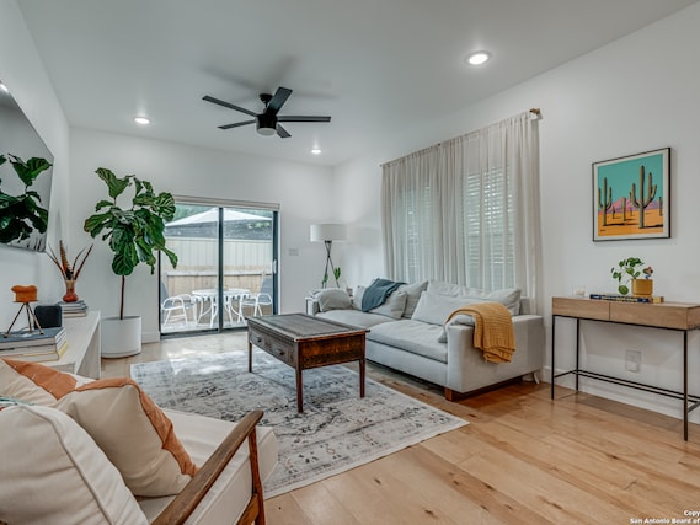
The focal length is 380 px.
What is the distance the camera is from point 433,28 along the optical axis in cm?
278

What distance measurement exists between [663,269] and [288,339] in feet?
9.08

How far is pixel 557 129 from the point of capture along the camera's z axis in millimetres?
3376

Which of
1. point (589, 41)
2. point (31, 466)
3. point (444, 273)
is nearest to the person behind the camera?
point (31, 466)

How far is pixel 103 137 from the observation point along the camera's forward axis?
4787 millimetres

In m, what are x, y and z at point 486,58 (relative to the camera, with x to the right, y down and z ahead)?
(1.14, -1.71, 3.19)

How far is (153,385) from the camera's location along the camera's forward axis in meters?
3.30

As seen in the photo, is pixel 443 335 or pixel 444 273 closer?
pixel 443 335

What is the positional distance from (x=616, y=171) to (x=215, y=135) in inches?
177

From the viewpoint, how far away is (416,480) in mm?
1935

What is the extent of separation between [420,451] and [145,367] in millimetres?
3034

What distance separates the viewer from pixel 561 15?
2655 millimetres

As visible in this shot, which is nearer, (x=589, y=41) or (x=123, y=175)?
(x=589, y=41)

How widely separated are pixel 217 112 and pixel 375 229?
2.65m

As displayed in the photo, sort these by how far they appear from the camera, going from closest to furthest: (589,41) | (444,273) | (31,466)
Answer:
(31,466) < (589,41) < (444,273)

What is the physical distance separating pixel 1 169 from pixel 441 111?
3.93 meters

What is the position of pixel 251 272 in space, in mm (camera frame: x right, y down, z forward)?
(-1604, 161, 6091)

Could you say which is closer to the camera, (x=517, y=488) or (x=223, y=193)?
(x=517, y=488)

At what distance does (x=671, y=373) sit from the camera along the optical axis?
2.71 m

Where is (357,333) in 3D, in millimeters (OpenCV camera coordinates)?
(55, 564, 2978)

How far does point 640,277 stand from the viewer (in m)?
2.85

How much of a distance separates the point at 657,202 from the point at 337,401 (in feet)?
9.09

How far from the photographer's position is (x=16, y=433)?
1.80 feet
